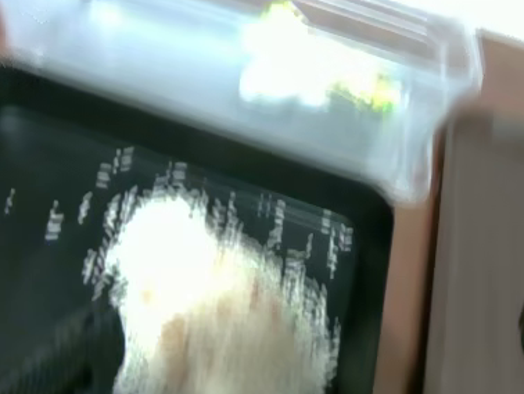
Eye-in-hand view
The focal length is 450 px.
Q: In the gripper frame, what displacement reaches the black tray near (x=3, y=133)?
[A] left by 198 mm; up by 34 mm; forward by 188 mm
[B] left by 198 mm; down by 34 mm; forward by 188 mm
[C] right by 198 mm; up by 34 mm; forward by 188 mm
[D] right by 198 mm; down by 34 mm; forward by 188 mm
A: B
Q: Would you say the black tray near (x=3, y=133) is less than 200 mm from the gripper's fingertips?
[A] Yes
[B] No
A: B
